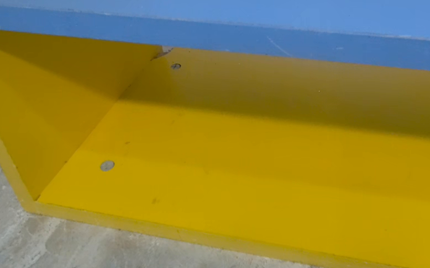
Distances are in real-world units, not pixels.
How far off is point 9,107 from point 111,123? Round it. roughly 0.10 m
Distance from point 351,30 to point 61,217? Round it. roughly 0.23 m
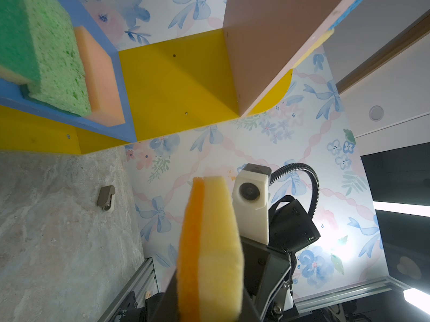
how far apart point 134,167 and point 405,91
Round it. roughly 2.13 m
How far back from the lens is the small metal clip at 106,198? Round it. roughly 0.45 m
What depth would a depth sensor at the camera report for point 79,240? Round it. roughly 0.36 m
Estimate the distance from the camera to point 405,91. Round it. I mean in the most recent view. roughly 1.57 m
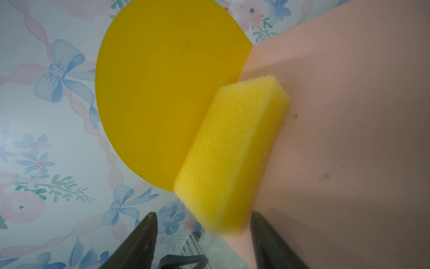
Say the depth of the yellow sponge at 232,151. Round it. roughly 0.11 m
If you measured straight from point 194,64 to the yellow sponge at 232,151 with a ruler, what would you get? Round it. roughly 0.10 m
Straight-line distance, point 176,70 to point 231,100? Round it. roughly 0.06 m
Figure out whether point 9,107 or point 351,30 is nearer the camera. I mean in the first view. point 351,30
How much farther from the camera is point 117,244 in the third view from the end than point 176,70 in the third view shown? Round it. 0.10 m
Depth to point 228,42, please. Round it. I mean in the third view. roughly 0.18 m
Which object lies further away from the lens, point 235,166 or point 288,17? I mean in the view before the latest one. point 235,166
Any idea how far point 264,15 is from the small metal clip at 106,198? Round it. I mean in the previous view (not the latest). roughly 0.48 m
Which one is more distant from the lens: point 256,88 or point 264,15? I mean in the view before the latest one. point 256,88
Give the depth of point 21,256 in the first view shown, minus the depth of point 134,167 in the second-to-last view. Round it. -0.51 m
